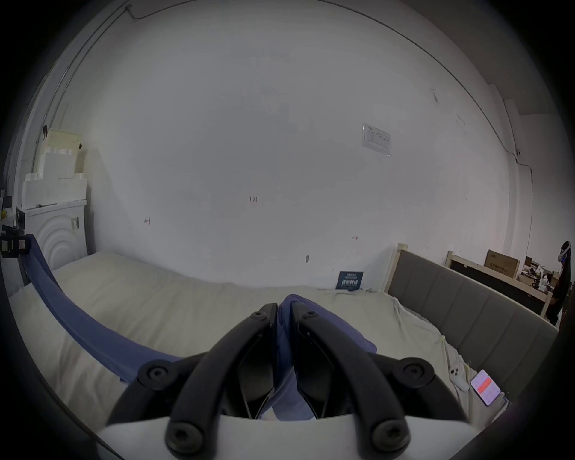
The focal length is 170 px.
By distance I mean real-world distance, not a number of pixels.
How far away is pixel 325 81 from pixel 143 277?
1.510 meters

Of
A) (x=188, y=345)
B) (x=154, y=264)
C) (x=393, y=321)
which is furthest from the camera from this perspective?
(x=154, y=264)

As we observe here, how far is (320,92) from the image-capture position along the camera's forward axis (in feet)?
2.558

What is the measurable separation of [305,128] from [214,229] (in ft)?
2.382

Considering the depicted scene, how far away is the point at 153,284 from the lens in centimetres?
62.9

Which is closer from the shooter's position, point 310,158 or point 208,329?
point 208,329

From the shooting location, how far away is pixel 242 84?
0.712m

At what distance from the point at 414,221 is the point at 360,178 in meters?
0.559

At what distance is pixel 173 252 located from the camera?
0.828 metres

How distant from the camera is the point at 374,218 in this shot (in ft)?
3.129

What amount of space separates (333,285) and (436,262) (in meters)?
1.044

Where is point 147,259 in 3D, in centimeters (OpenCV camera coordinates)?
(-86.2, 18.0, 80.9)

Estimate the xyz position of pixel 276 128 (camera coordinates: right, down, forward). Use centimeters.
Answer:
(-5.9, -53.6, 79.4)

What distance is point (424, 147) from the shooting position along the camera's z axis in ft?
3.029

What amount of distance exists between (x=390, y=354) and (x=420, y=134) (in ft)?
4.672

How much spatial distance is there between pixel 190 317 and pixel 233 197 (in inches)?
23.15

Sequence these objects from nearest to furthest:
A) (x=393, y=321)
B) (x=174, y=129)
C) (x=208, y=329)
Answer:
(x=208, y=329) < (x=393, y=321) < (x=174, y=129)

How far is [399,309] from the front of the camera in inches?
26.90

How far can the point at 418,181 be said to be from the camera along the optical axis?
3.143 ft

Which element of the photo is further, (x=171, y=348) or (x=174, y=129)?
(x=174, y=129)

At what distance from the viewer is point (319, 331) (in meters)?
0.070

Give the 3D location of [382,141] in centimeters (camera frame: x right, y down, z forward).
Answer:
(59.9, -56.1, 87.7)

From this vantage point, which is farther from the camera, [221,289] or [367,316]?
[221,289]
